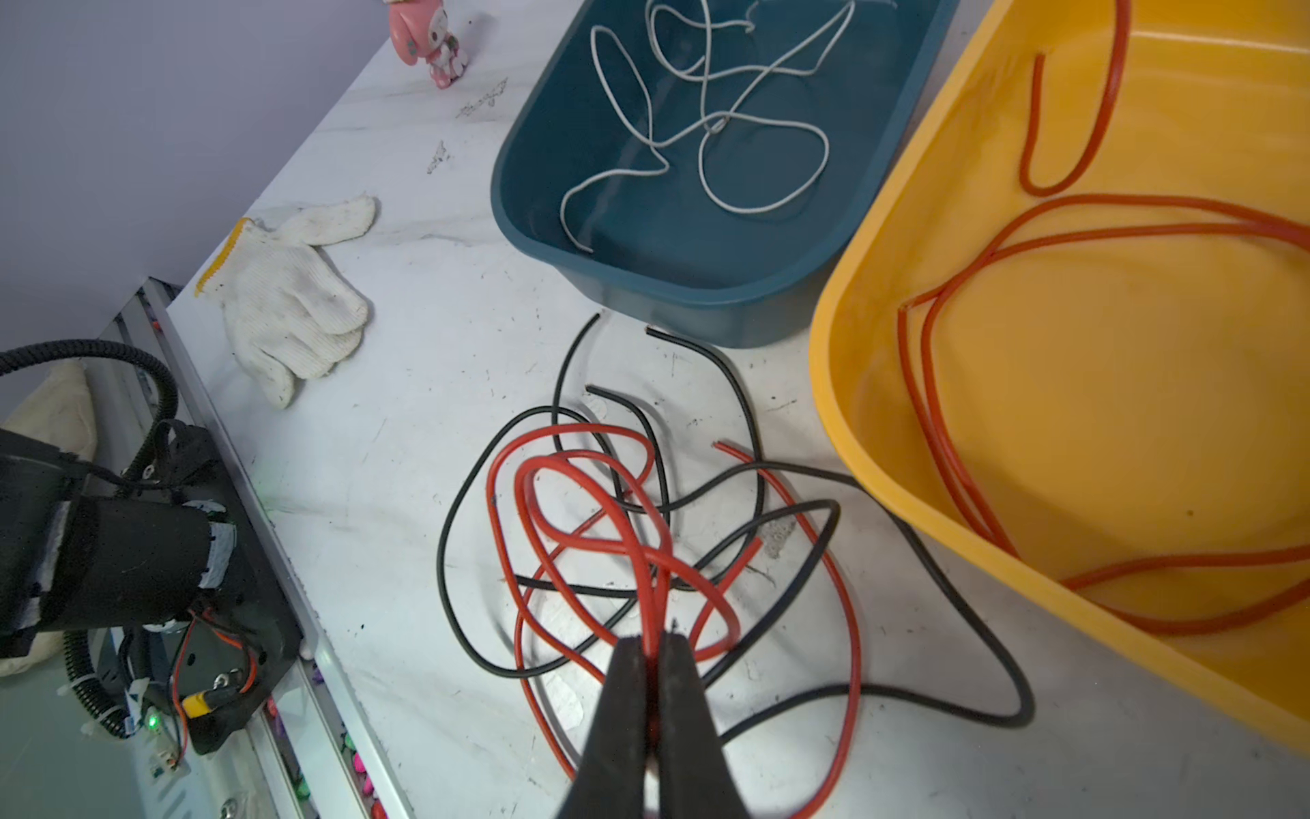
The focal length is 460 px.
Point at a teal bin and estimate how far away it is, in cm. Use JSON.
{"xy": [716, 274], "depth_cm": 22.7}
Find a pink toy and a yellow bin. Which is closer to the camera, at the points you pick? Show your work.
Pink toy: pixel (420, 26), depth ~ 32.6 cm
Yellow bin: pixel (1121, 353), depth ~ 16.4 cm
Comparison: 16.4 < 32.6
Closer to the camera: yellow bin
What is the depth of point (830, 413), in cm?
12.9
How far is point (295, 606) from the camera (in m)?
0.25
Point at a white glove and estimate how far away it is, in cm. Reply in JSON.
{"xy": [293, 314], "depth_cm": 31.3}
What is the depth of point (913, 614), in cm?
16.3
